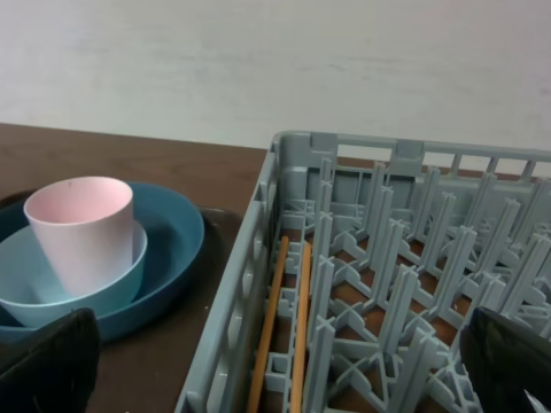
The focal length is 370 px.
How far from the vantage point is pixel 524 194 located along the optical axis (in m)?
0.40

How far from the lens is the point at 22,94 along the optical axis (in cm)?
64.6

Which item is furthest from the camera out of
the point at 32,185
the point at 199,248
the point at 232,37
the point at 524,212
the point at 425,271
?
the point at 232,37

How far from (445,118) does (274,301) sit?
0.41 m

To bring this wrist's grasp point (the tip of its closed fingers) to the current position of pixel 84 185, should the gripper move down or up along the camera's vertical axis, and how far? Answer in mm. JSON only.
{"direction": "up", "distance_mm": 52}

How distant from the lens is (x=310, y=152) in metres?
0.42

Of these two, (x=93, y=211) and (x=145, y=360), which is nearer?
(x=145, y=360)

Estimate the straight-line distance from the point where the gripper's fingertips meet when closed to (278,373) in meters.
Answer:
0.18

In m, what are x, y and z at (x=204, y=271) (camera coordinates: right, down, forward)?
(-0.067, 0.062, 0.355)

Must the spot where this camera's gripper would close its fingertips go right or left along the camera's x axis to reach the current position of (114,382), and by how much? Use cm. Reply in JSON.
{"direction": "left", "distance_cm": 11.1}

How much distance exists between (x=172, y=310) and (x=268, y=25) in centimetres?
41.4

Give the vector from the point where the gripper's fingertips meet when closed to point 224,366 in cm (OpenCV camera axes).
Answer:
(-2.6, 4.9, 9.8)

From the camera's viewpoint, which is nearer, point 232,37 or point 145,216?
point 145,216

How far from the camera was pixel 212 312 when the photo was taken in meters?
0.19

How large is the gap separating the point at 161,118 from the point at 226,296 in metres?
0.50

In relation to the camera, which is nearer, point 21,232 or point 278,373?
point 278,373

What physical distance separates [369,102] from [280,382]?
0.44 m

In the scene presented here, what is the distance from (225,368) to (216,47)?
48.8 cm

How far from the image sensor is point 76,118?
652mm

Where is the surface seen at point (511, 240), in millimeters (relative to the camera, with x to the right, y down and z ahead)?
(252, 36, 396)

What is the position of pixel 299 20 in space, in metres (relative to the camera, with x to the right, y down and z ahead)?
(0.033, -0.261, 0.519)

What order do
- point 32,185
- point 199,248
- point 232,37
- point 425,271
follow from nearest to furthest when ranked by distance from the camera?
point 199,248 < point 425,271 < point 32,185 < point 232,37

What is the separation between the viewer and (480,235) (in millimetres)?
398

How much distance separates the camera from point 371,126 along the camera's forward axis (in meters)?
0.58

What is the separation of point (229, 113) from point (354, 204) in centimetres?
28.0

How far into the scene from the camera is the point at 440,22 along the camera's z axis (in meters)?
0.49

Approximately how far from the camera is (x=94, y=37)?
575 millimetres
